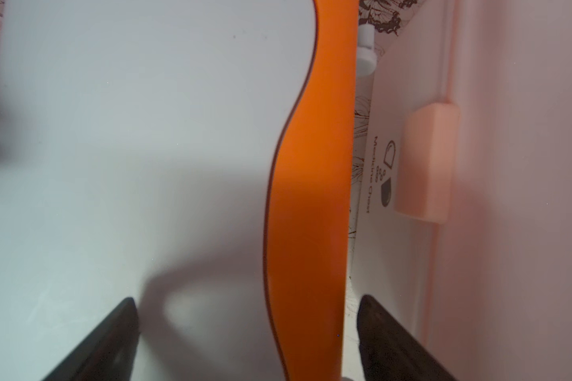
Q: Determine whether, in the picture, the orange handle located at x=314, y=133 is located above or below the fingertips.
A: above
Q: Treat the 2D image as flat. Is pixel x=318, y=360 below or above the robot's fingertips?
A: below
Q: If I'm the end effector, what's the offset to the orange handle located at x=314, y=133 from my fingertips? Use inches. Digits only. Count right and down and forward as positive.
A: [+0.9, -2.2, +0.9]
